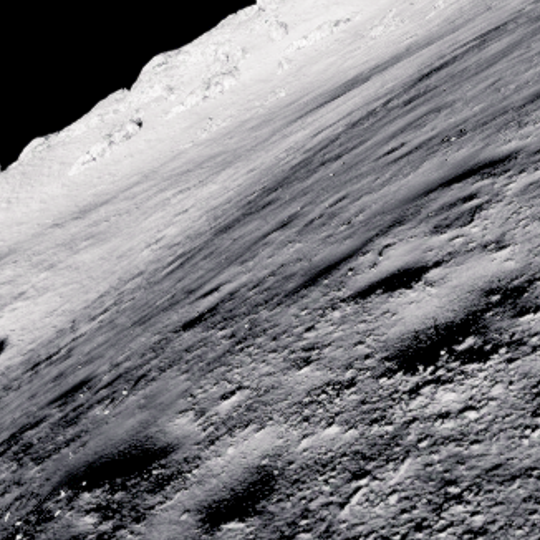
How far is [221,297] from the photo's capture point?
7.09 metres

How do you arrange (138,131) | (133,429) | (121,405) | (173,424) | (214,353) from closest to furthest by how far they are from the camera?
(173,424) < (133,429) < (214,353) < (121,405) < (138,131)

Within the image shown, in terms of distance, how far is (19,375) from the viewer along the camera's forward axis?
65.7 ft

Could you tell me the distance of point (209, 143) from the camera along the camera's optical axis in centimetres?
5637

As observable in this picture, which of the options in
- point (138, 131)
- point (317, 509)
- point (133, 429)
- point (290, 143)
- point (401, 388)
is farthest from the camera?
point (138, 131)

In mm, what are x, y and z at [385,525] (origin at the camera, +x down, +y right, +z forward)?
(956, 424, 2186)

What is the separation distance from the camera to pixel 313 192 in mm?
10348

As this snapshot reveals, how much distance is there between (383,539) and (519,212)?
2.73 meters

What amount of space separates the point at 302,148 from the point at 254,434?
64.5 feet

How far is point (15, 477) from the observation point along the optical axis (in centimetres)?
510

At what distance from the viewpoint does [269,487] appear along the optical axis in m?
2.76

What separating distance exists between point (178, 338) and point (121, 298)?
42.2 ft

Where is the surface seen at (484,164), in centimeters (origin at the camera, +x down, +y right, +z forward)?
(-107, 209, 532)

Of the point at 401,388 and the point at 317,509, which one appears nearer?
the point at 317,509

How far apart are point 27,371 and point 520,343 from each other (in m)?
19.4

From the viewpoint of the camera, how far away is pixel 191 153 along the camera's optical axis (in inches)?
2229

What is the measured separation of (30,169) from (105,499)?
8189 cm

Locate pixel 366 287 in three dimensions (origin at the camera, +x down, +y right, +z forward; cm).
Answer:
(11, 73, 424)

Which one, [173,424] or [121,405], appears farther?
[121,405]

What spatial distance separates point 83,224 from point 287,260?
4528 centimetres

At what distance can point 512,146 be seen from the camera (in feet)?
17.6

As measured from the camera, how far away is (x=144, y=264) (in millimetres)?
24285

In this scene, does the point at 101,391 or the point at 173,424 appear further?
the point at 101,391
